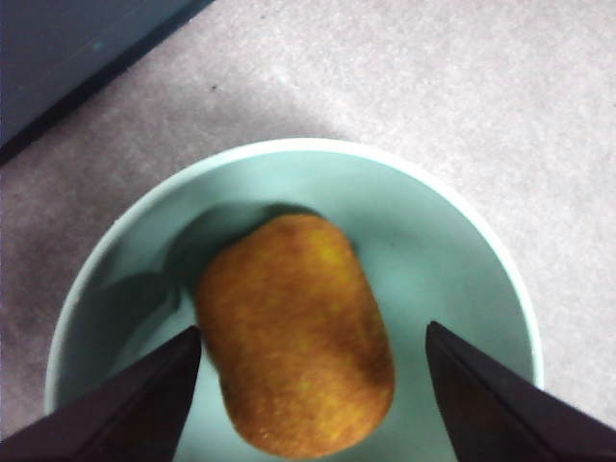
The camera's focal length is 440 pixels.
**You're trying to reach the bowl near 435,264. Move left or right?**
right

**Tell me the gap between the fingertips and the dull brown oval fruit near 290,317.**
1.2 centimetres

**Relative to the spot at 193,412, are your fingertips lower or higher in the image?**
higher

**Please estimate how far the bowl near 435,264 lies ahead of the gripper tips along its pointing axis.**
2.2 centimetres

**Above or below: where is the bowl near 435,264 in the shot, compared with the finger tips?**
above

